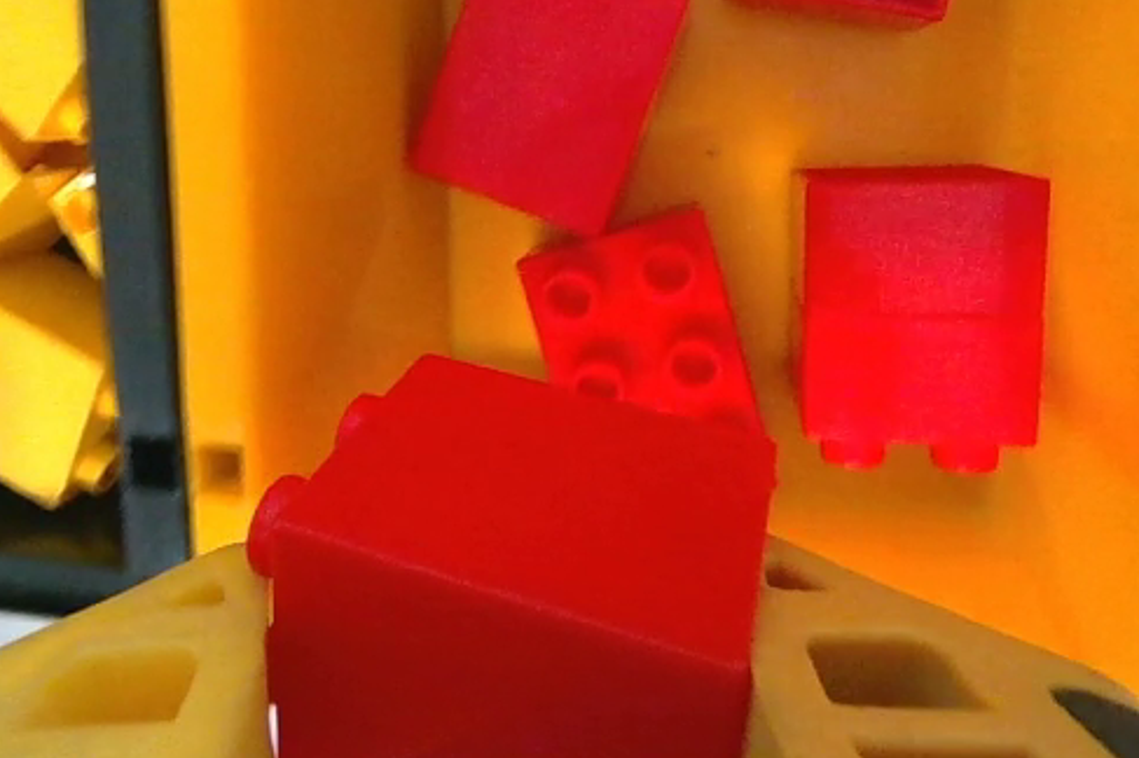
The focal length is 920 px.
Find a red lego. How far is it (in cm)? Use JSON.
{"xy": [564, 38], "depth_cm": 13.4}
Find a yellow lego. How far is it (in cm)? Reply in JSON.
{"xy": [8, 389], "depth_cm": 17.0}
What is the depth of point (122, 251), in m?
0.107
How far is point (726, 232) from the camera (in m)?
0.163
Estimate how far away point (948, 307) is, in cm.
12.8
